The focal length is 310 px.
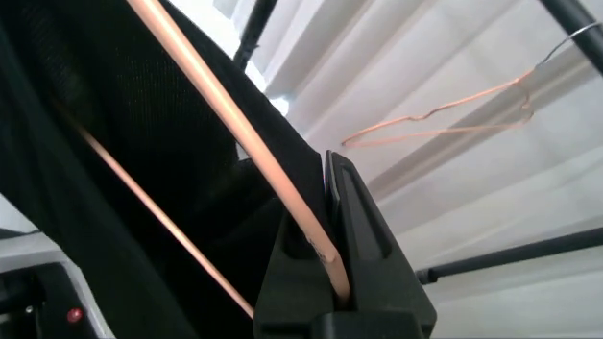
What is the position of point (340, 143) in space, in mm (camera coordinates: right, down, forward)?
(157, -105, 1257)

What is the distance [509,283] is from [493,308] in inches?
4.49

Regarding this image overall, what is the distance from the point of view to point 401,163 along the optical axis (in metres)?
1.064

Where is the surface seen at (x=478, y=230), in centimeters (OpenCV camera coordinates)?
(51.5, 17.8, 90.6)

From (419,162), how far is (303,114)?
1.914ft

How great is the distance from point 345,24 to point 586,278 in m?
1.008

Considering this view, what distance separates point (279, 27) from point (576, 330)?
1423mm

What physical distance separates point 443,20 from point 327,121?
0.560 meters

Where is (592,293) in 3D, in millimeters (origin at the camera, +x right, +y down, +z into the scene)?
(684, 291, 732)

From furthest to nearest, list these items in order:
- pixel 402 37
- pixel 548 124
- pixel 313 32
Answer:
1. pixel 313 32
2. pixel 402 37
3. pixel 548 124

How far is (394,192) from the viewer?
1116mm

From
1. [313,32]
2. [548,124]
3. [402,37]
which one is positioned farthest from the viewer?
[313,32]

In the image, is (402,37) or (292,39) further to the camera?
(292,39)

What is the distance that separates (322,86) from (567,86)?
2.610 ft

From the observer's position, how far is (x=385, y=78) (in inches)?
40.75

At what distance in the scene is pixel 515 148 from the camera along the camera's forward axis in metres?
0.783

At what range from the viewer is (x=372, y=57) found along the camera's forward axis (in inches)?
41.75

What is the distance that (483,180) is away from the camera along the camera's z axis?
2.834 ft

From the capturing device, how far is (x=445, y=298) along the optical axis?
1041mm

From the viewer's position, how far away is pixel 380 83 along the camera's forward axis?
1.054 metres

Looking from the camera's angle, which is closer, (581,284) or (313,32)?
(581,284)

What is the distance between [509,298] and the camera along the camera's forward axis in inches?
34.65

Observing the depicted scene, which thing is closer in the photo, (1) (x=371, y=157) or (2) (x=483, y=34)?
(2) (x=483, y=34)
